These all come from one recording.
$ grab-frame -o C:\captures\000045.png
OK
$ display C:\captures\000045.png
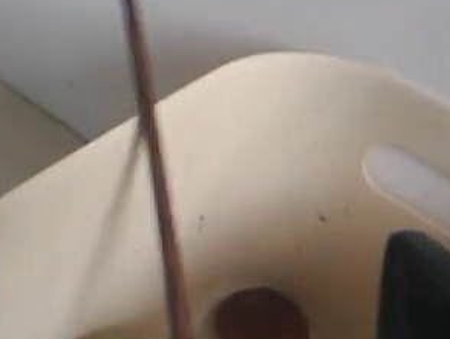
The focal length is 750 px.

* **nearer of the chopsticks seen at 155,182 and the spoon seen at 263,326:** the chopsticks
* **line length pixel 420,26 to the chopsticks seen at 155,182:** 11cm
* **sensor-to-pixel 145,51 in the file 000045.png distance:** 38cm
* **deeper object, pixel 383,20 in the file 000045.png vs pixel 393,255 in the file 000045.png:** pixel 383,20 in the file 000045.png
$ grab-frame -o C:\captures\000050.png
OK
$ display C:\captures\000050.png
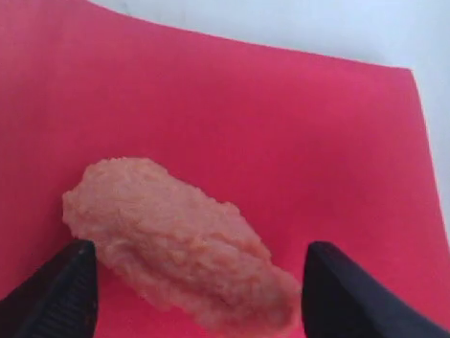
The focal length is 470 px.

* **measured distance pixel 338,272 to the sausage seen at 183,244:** 4cm
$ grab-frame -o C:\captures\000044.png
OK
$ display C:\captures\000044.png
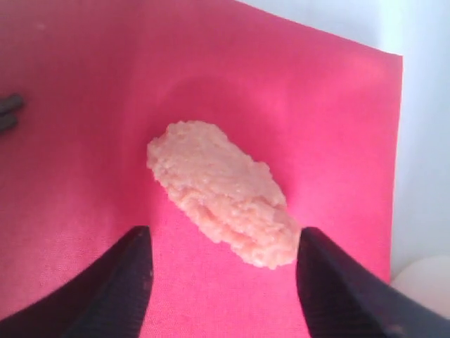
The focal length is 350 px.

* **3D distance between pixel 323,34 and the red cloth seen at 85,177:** 12cm
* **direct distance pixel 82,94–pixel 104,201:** 4cm
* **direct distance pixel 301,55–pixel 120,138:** 9cm
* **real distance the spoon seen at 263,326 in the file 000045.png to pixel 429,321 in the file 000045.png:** 27cm
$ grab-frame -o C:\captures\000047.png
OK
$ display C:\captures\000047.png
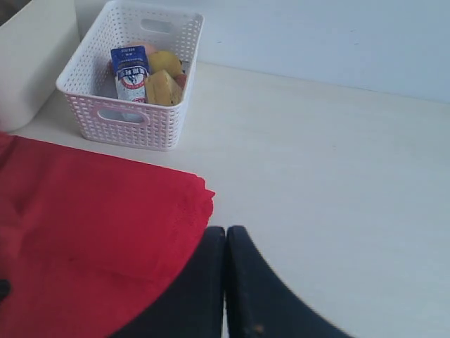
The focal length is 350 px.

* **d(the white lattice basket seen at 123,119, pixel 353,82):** 38cm
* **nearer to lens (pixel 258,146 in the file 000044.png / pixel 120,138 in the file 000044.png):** pixel 120,138 in the file 000044.png
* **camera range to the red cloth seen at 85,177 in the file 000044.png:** 13cm
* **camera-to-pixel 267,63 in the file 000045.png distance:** 29cm
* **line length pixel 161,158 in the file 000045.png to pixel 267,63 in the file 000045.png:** 6cm
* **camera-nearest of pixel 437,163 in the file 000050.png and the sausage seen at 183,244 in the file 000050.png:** the sausage seen at 183,244 in the file 000050.png
